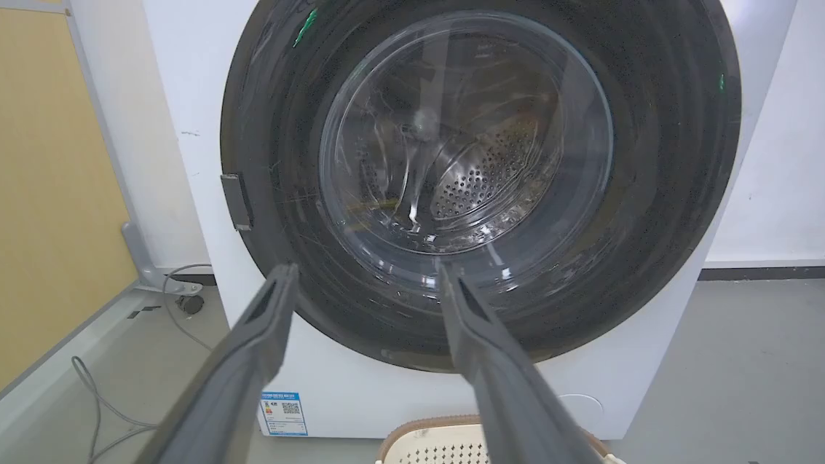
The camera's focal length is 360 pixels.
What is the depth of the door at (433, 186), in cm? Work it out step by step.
Physical size ≈ 48.4 cm
Opposite edges: (224, 186), (726, 186)
Apparent size = 726 - 224 = 502 px
Distance = focal length * physical size / apparent size = 360 * 48.4 / 502 = 34.7 cm
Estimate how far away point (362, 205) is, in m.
0.441
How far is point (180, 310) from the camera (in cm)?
101.7
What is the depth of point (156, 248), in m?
1.062
